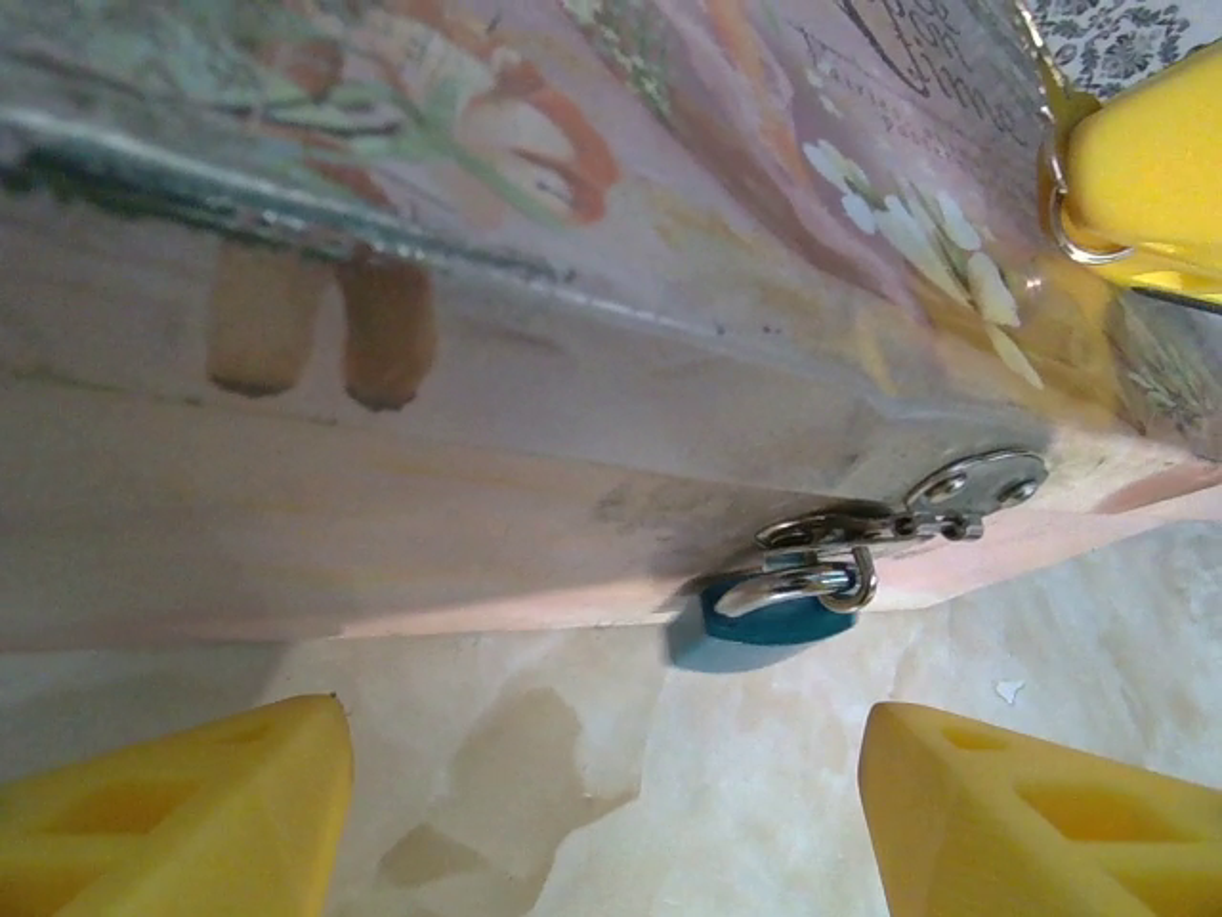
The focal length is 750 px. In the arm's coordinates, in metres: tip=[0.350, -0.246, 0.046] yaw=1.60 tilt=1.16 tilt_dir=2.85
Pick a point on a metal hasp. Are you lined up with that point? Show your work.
Metal hasp: pixel (955, 493)
Spot straight below the gripper: (485, 781)
Error right in the picture ≈ 0.024 m
Error up in the picture ≈ 0.024 m
Picture right, in the arm's axes = (cos(yaw), sin(yaw)) = (cos(1.60), sin(1.60)) = (-0.029, 1.000)
Picture up, in the arm's axes = (-sin(yaw), cos(yaw)) = (-1.000, -0.029)
Move = error right · picture right + error up · picture up = 0.024 · (-0.029, 1.000) + 0.024 · (-1.000, -0.029) = (-0.025, 0.023) m
Goal = tip + move = (0.350, -0.246) + (-0.025, 0.023) = (0.325, -0.223) m
Distance to move = √((-0.025)² + 0.023²) = 0.034 m
Lined up (within 0.02 m)? 0.034 ≥ 0.02, so no
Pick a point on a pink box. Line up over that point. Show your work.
Pink box: pixel (575, 289)
Spot straight below the gripper: (485, 781)
Error right in the picture ≈ -0.039 m (as if seen from straight overhead; perspective puts the point's pixel right of the landing spot)
Error up in the picture ≈ 0.012 m
Picture right, in the arm's axes = (cos(yaw), sin(yaw)) = (cos(1.60), sin(1.60)) = (-0.029, 1.000)
Picture up, in the arm's axes = (-sin(yaw), cos(yaw)) = (-1.000, -0.029)
Move = error right · picture right + error up · picture up = -0.039 · (-0.029, 1.000) + 0.012 · (-1.000, -0.029) = (-0.011, -0.039) m
Goal = tip + move = (0.350, -0.246) + (-0.011, -0.039) = (0.339, -0.285) m
Distance to move = √((-0.011)² + (-0.039)²) = 0.041 m
Lined up to begin with (within 0.02 m)? 0.041 ≥ 0.02, so no
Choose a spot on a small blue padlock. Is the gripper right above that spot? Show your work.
Small blue padlock: pixel (764, 621)
Spot straight below the gripper: (485, 781)
Error right in the picture ≈ 0.027 m
Error up in the picture ≈ 0.020 m
Picture right, in the arm's axes = (cos(yaw), sin(yaw)) = (cos(1.60), sin(1.60)) = (-0.029, 1.000)
Picture up, in the arm's axes = (-sin(yaw), cos(yaw)) = (-1.000, -0.029)
Move = error right · picture right + error up · picture up = 0.027 · (-0.029, 1.000) + 0.020 · (-1.000, -0.029) = (-0.021, 0.026) m
Goal = tip + move = (0.350, -0.246) + (-0.021, 0.026) = (0.329, -0.220) m
Distance to move = √((-0.021)² + 0.026²) = 0.033 m
Lined up (within 0.02 m)? 0.033 ≥ 0.02, so no
